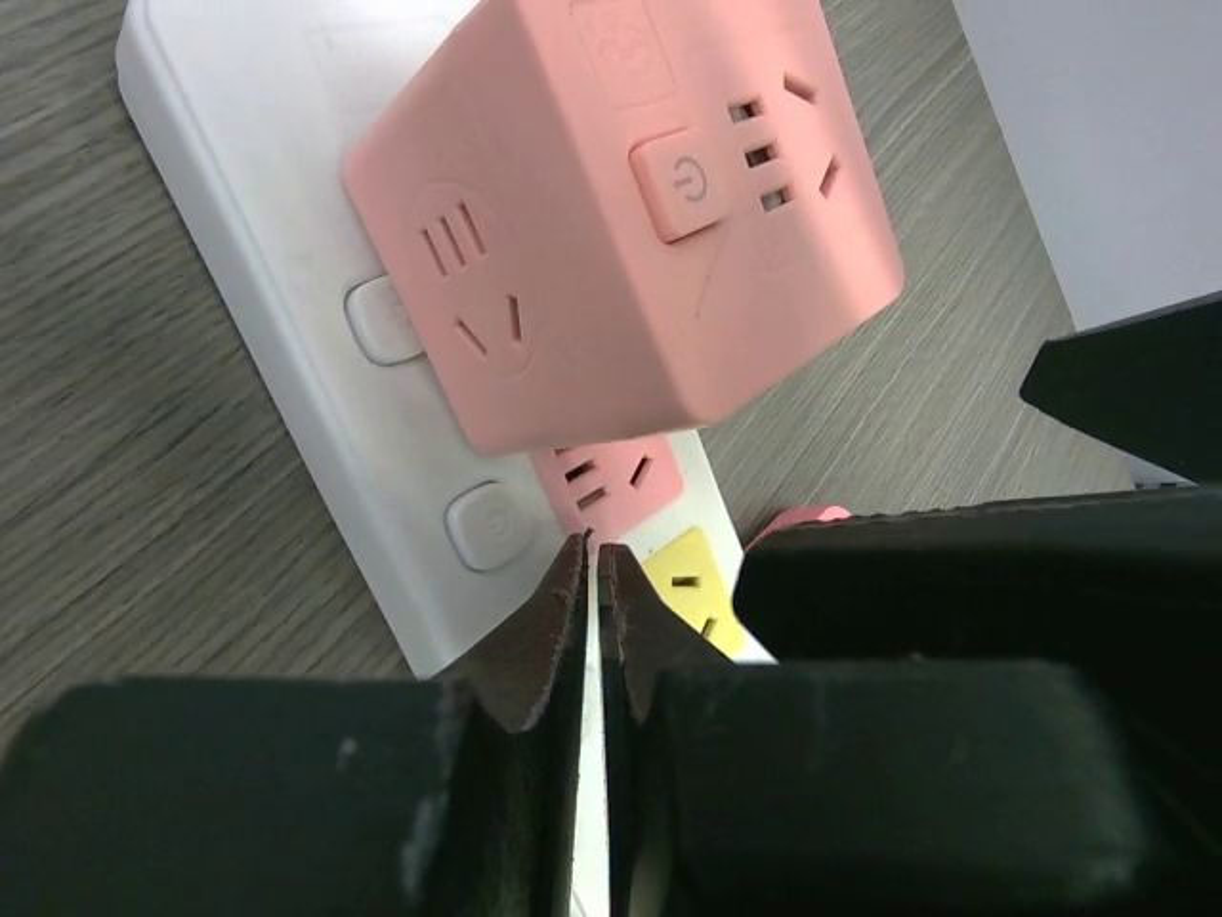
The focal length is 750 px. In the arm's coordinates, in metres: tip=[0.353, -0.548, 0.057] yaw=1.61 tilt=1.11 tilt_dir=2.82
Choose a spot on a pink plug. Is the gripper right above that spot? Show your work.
Pink plug: at (617, 199)
Spot straight below the gripper: (508, 554)
Offset right in the image ≈ -0.035 m, after correcting for the viewing angle (in raw pixels, the point is right of the landing spot)
Offset up in the image ≈ 0.041 m
Image right, in the arm's axes = (cos(yaw), sin(yaw)) = (cos(1.61), sin(1.61)) = (-0.039, 0.999)
Image up, in the arm's axes = (-sin(yaw), cos(yaw)) = (-0.999, -0.039)
Move = offset right × image right + offset up × image up = -0.035 × (-0.039, 0.999) + 0.041 × (-0.999, -0.039) = (-0.040, -0.037) m
New position = tip + move = (0.353, -0.548) + (-0.040, -0.037) = (0.313, -0.585) m
Distance to move = √((-0.040)² + (-0.037)²) = 0.054 m
Lined up (within 0.02 m)? 0.054 ≥ 0.02, so no
